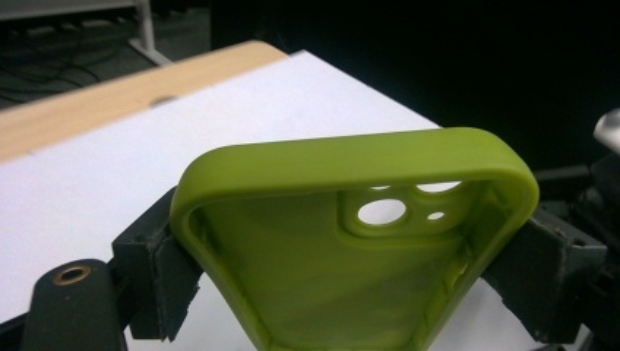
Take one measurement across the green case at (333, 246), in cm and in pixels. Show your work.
Actual span ≈ 7.4 cm
Edge pixels: (194, 257), (513, 232)
Span in the image = sqrt((513 - 194)^2 + (257 - 232)^2) = 320 px
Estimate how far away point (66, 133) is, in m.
0.322
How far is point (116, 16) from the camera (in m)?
1.807
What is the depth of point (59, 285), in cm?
5.8
